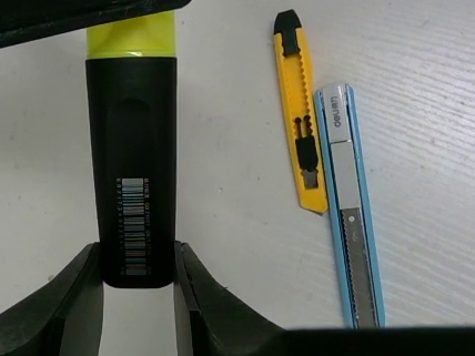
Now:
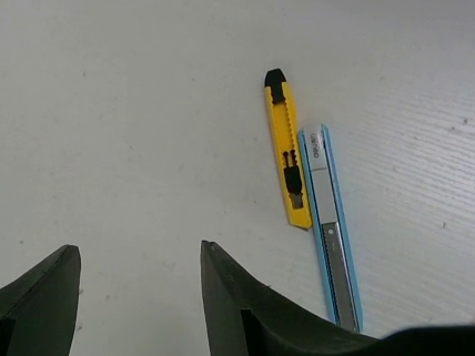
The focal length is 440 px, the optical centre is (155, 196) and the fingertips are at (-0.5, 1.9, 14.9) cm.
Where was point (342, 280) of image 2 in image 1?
[363, 276]
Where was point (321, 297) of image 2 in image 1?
[336, 294]
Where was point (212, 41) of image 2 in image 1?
out of view
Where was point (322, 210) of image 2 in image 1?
[342, 192]
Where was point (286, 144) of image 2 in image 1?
[299, 108]
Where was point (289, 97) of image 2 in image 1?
[304, 47]
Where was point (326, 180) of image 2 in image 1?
[349, 155]
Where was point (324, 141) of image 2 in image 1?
[348, 105]
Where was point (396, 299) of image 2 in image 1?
[426, 299]
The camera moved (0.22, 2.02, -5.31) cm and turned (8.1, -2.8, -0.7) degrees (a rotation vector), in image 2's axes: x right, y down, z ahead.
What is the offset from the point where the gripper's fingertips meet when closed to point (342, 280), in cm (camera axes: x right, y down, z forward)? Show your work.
Match in image 1: (363, 276)
Lens distortion: small
With the camera's turn undone = (363, 276) rotated by (-8.1, 2.8, 0.7) degrees = (397, 348)
Parallax in y = 348 − 280 = 68 px
Pixels from centre = 348 − 196 = 152 px
Depth = (focal length × move down − pixels from centre × move ahead) / parallax = (440 × 2.02 − 152 × (-5.31)) / 68 = (888.8 − (-807.12)) / 68 = 1695.92 / 68 = 24.9 cm
Right of the camera = (x − centre x) × depth / focal length = (342 − 155) × 24.9 / 440 = 10.6 cm
Down from the camera = (y − centre y) × depth / focal length = (280 − 196) × 24.9 / 440 = 4.8 cm
Offset = (right, down, depth) − fingertips = (10.6, 4.8, 24.9) − (-0.5, 1.9, 14.9) = (11.1, 2.9, 10.0) cm
Is that point where the fingertips would close? no
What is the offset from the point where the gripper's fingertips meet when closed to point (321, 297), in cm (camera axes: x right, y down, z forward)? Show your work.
Match in image 1: (336, 294)
Lens distortion: small
With the camera's turn undone = (336, 294) rotated by (-8.1, 2.8, 0.7) degrees = (369, 367)
Parallax in y = 367 − 297 = 70 px
Pixels from centre = 367 − 196 = 171 px
Depth = (focal length × move down − pixels from centre × move ahead) / parallax = (440 × 2.02 − 171 × (-5.31)) / 70 = (888.8 − (-908.01)) / 70 = 1796.81 / 70 = 25.7 cm
Right of the camera = (x − centre x) × depth / focal length = (321 − 155) × 25.7 / 440 = 9.7 cm
Down from the camera = (y − centre y) × depth / focal length = (297 − 196) × 25.7 / 440 = 5.9 cm
Offset = (right, down, depth) − fingertips = (9.7, 5.9, 25.7) − (-0.5, 1.9, 14.9) = (10.2, 4.0, 10.8) cm
Is that point where the fingertips would close? no
